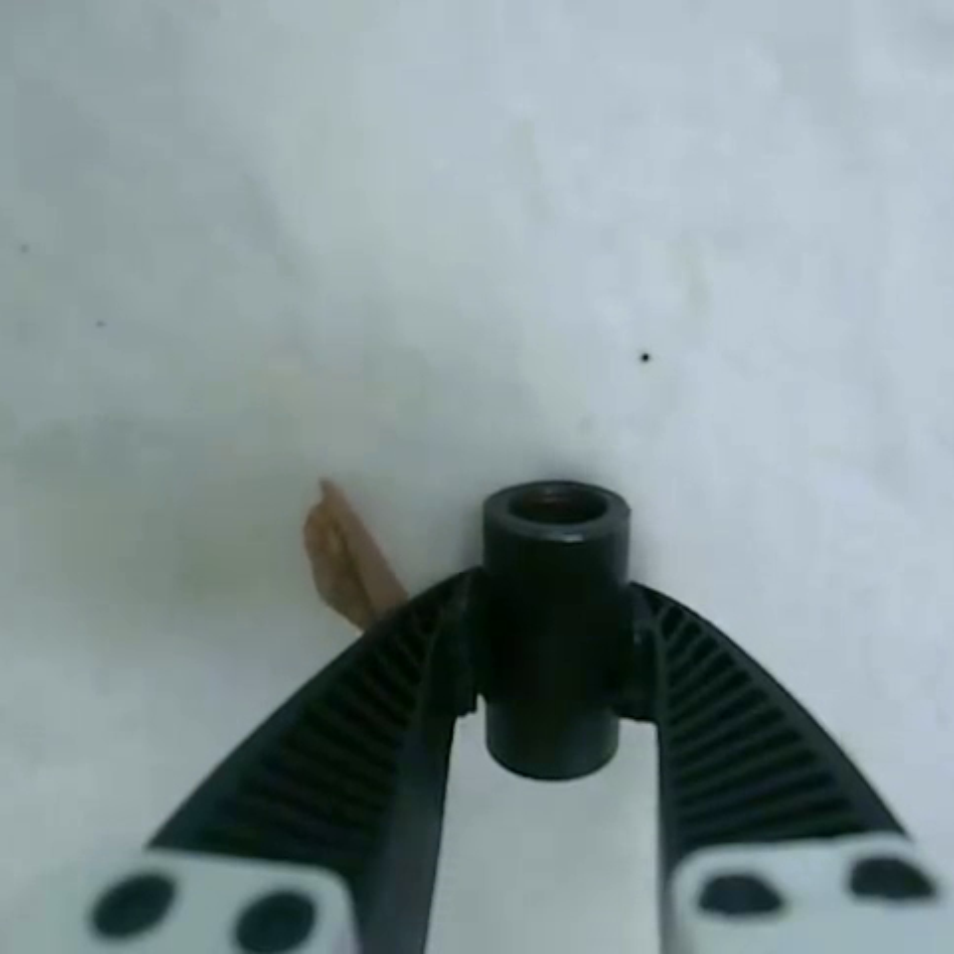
the black sleeve depth estimate:
10.7 cm
width of the black sleeve in scene:
1.7 cm
length estimate for the black sleeve:
3.9 cm
